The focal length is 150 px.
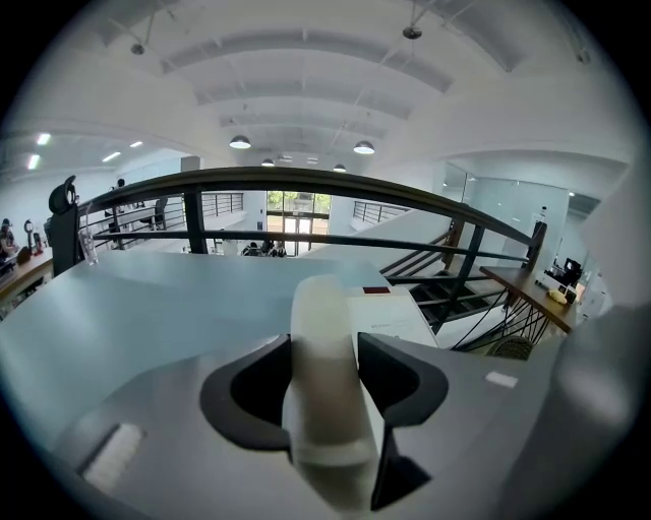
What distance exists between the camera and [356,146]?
3.18m

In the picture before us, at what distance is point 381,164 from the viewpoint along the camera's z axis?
464.2 centimetres

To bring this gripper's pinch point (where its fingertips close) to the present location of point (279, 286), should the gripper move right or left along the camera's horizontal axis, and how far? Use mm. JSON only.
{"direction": "left", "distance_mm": 106}

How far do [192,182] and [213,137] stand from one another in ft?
18.58

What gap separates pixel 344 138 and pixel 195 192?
5990 mm

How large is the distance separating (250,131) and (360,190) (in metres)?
6.16

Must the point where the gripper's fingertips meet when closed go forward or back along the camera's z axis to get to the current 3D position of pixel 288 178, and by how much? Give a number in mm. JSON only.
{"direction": "forward", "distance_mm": 341}

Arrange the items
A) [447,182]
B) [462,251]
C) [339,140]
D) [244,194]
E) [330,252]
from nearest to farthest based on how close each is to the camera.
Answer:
1. [462,251]
2. [330,252]
3. [447,182]
4. [339,140]
5. [244,194]

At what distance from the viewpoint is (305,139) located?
473.5cm

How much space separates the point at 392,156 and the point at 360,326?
5.47 metres

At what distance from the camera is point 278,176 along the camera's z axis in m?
0.44

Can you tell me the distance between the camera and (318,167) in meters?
5.69

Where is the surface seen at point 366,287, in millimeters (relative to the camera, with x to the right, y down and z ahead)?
(58, 39, 200)

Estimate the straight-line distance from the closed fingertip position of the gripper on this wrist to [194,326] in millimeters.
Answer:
239

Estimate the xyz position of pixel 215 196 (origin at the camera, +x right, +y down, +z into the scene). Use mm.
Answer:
(-4062, -2343, 4808)

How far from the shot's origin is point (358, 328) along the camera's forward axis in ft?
0.48

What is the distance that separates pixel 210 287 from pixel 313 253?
1702 millimetres

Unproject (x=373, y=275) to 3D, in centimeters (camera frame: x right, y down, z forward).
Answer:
(13.6, 4.6, 40.6)

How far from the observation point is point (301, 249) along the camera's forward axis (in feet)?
28.20

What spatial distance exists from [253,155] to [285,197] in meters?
2.43

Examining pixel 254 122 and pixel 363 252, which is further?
pixel 254 122

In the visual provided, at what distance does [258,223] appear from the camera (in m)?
7.17

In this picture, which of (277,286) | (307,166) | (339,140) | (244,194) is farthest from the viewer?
(244,194)

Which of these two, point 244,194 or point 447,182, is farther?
point 244,194

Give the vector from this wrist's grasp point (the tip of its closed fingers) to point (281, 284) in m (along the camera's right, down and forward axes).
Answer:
(-0.104, 0.005, 0.225)

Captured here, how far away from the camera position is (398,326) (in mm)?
152

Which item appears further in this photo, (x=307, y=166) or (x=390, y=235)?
(x=307, y=166)
